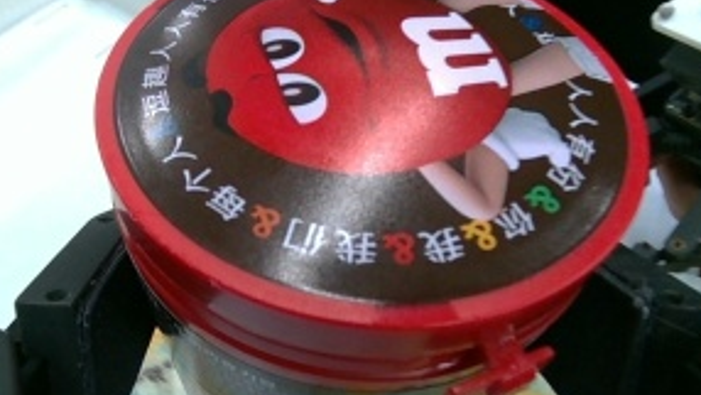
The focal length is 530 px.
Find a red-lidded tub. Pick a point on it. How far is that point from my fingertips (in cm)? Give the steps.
Where the fingertips would meet: at (324, 240), depth ≈ 11.2 cm
Red-lidded tub: at (373, 126), depth ≈ 6.4 cm
Forward = object depth − fingertip depth = 6.4 − 11.2 = -4.8 cm
Right of the fingertips ≈ 0.2 cm
Down from the fingertips ≈ -1.5 cm
Straight-line distance = √(forward² + right² + down²) = √((-4.8)² + 0.2² + (-1.5)²) = 5.0 cm
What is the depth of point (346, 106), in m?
0.066
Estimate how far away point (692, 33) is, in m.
0.218
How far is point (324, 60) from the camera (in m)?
0.071
